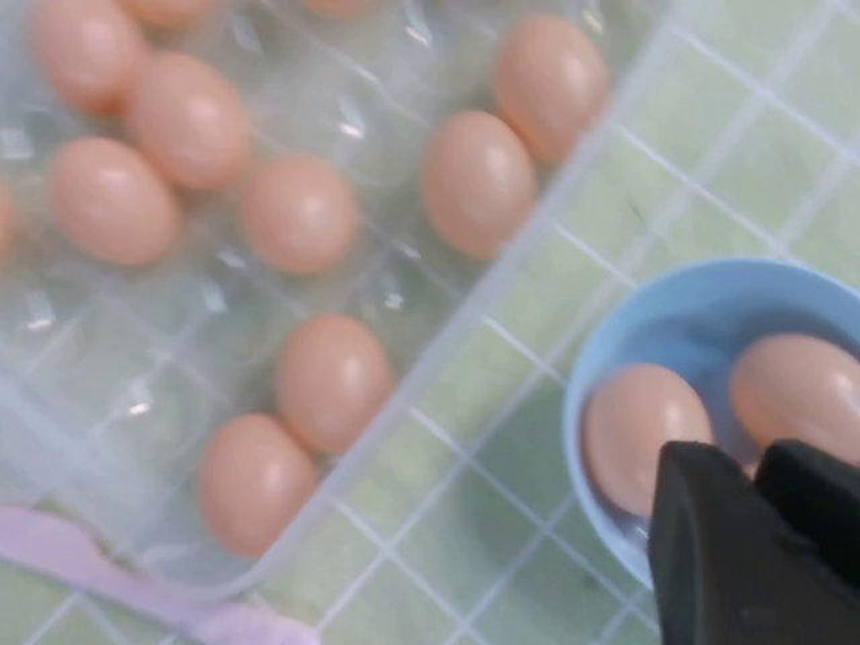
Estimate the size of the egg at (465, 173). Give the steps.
True span ≈ 4.7 cm
Opposite edges: (431, 141), (521, 225)
Apparent span = √((521 − 431)² + (225 − 141)²) = 123 px
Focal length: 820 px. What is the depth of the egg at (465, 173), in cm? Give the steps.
Depth = focal length × true span ÷ apparent span = 820 × 4.7 ÷ 123 = 31.3 cm
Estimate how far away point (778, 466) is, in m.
0.104
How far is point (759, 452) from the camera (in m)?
0.306
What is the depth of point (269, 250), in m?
0.308
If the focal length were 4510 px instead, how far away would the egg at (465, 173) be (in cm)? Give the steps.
Depth = focal length × true span ÷ apparent span = 4510 × 4.7 ÷ 123 = 172.3 cm
